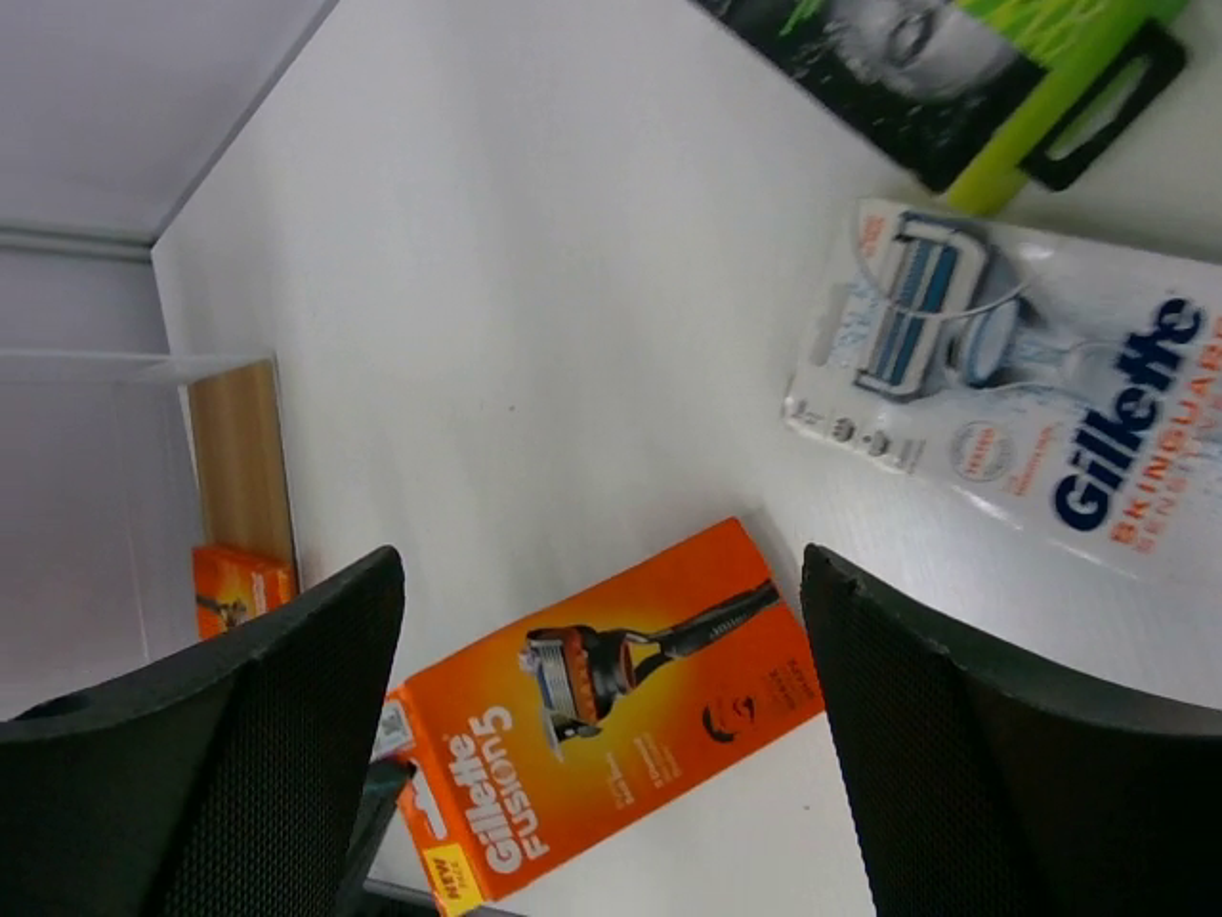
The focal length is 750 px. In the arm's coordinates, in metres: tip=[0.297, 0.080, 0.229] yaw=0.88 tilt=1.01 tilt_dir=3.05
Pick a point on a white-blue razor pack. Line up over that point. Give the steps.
White-blue razor pack: pixel (1028, 371)
Where the gripper would land: (934, 476)
Error right in the picture ≈ 0.033 m
Error up in the picture ≈ 0.040 m
Picture right, in the arm's axes = (cos(yaw), sin(yaw)) = (cos(0.88), sin(0.88)) = (0.637, 0.771)
Picture up, in the arm's axes = (-sin(yaw), cos(yaw)) = (-0.771, 0.637)
Move = error right × picture right + error up × picture up = 0.033 × (0.637, 0.771) + 0.040 × (-0.771, 0.637) = (-0.010, 0.051) m
Goal = tip + move = (0.297, 0.080) + (-0.010, 0.051) = (0.287, 0.131) m
Length of the move = √((-0.010)² + 0.051²) = 0.052 m
Lined up before the move (within 0.02 m)? 0.052 ≥ 0.02, so no
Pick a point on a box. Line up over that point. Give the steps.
Box: pixel (608, 702)
Where the gripper would land: (934, 476)
Error right in the picture ≈ -0.115 m
Error up in the picture ≈ -0.104 m
Picture right, in the arm's axes = (cos(yaw), sin(yaw)) = (cos(0.88), sin(0.88)) = (0.637, 0.771)
Picture up, in the arm's axes = (-sin(yaw), cos(yaw)) = (-0.771, 0.637)
Move = error right × picture right + error up × picture up = -0.115 × (0.637, 0.771) + (-0.104) × (-0.771, 0.637) = (0.007, -0.155) m
Goal = tip + move = (0.297, 0.080) + (0.007, -0.155) = (0.304, -0.075) m
Length of the move = √(0.007² + (-0.155)²) = 0.155 m
Lined up before the move (within 0.02 m)? 0.155 ≥ 0.02, so no
